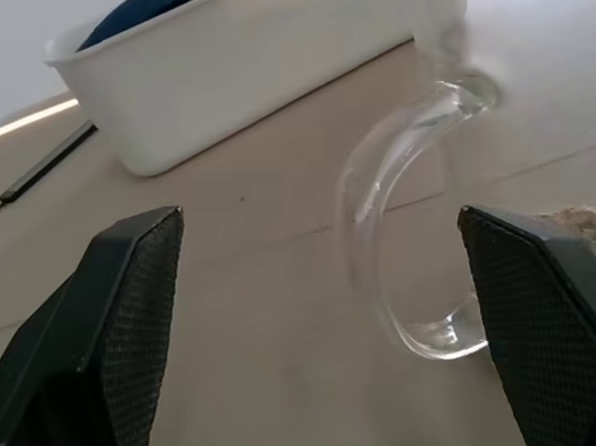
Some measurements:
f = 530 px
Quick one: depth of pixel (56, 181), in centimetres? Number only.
36.1
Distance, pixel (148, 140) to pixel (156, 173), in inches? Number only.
0.8
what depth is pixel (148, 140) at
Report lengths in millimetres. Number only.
297
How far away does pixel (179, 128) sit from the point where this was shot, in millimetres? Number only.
301
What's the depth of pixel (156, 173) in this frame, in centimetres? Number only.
30.8
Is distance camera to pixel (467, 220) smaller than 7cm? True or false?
False
